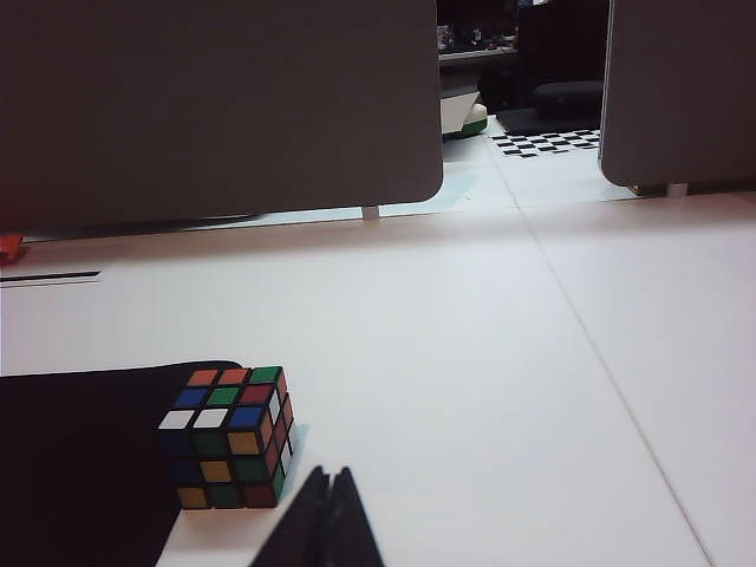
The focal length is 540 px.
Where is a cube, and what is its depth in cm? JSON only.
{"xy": [227, 428], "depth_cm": 28.4}
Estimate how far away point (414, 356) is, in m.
0.433
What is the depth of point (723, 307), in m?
0.458
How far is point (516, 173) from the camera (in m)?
0.889
